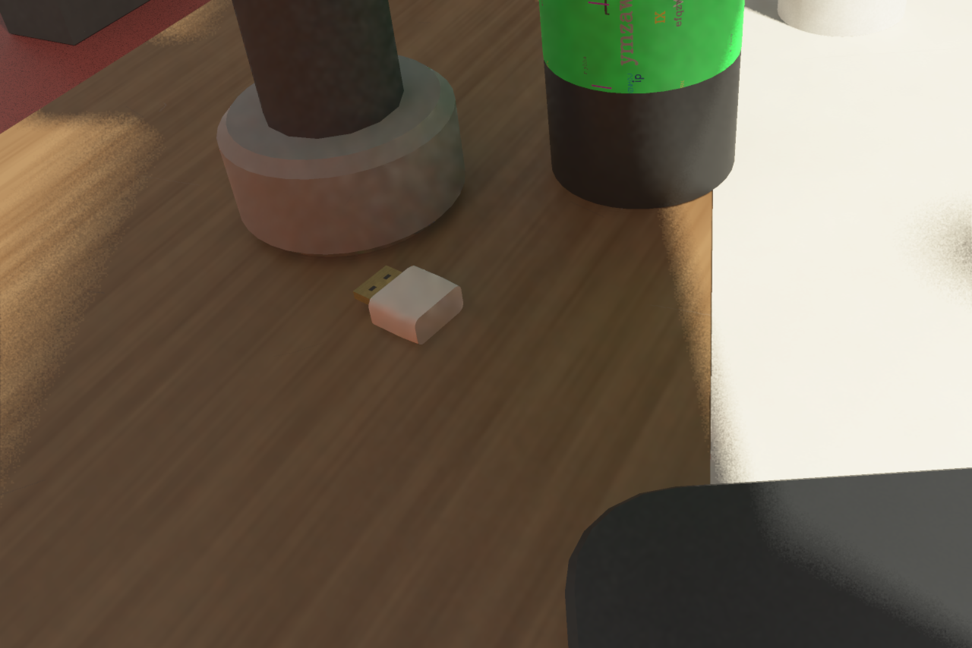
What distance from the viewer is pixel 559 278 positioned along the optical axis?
29.8 cm

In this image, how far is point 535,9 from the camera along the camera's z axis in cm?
43.9

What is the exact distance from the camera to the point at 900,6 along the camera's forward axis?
1.277 ft

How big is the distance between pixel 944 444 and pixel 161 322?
8.39 inches

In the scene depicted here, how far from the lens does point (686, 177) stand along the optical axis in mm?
313

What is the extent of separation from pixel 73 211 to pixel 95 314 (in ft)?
0.21

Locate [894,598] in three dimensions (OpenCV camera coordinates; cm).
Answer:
(7.8, 5.2, 19.6)

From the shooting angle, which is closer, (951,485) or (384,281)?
(951,485)

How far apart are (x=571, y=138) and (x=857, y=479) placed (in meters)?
0.14

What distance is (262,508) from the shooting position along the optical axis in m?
0.24

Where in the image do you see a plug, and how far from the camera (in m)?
(410,302), 0.281 m

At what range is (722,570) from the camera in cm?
20.5

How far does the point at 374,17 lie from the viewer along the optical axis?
0.29m

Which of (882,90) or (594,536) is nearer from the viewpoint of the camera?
(594,536)

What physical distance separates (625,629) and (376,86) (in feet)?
0.57

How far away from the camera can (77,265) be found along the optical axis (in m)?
0.33

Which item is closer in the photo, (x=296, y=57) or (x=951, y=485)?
(x=951, y=485)

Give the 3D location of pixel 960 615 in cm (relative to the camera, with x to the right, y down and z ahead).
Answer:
(8.9, 5.5, 19.2)
